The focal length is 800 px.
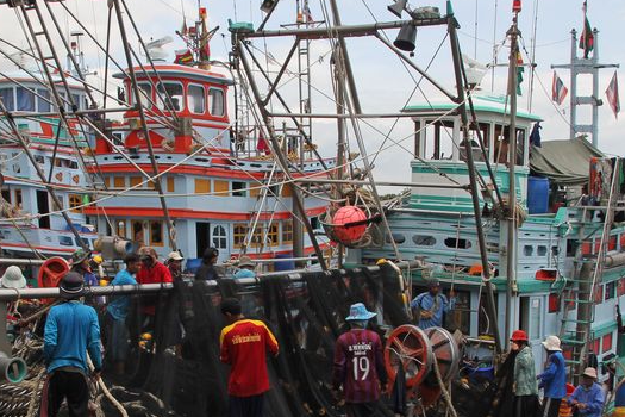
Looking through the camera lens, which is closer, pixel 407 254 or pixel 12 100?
pixel 407 254

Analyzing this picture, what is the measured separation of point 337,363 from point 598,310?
6716 millimetres

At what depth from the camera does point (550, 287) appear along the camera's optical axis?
11.1m

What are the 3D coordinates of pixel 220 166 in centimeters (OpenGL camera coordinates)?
(-199, 91, -1740)

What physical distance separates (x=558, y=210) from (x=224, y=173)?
940cm

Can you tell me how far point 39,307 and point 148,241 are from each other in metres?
11.1

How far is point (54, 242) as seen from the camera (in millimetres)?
20893

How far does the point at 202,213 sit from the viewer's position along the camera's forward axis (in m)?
18.7

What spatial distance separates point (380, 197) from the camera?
38.0 ft

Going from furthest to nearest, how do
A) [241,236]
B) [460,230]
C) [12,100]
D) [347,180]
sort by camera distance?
[12,100] → [241,236] → [460,230] → [347,180]

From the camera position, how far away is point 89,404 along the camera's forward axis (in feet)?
18.5

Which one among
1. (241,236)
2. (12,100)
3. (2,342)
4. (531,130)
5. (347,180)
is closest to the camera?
(2,342)

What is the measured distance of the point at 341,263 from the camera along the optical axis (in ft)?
34.3

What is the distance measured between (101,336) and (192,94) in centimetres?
1557

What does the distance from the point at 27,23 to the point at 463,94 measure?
5.20 m

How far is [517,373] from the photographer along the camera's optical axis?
333 inches

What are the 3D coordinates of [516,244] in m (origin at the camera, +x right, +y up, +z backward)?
(2.66, -0.49, -10.74)

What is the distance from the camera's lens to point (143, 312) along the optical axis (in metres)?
6.49

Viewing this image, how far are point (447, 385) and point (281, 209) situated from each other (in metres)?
12.7

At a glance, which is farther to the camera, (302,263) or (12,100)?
(12,100)

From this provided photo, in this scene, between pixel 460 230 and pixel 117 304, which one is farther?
pixel 460 230

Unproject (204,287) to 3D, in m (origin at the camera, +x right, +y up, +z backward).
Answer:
(-0.90, -0.66, -6.60)

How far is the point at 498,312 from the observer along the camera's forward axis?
10.8 metres
